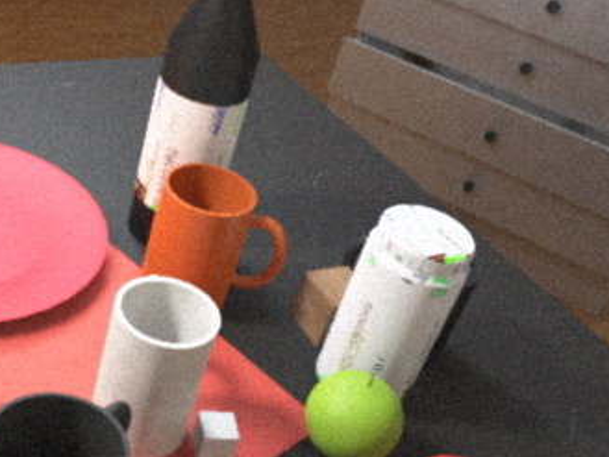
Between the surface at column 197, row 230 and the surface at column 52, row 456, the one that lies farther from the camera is the surface at column 197, row 230.
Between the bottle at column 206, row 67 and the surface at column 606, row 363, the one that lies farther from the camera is the surface at column 606, row 363.
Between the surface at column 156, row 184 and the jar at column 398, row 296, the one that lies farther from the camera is the surface at column 156, row 184.
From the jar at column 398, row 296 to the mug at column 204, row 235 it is 15.3 cm.
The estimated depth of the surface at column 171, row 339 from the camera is 64.2 cm.
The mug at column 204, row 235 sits 70.9 cm from the camera.
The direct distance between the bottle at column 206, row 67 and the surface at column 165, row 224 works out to 12.6 cm.
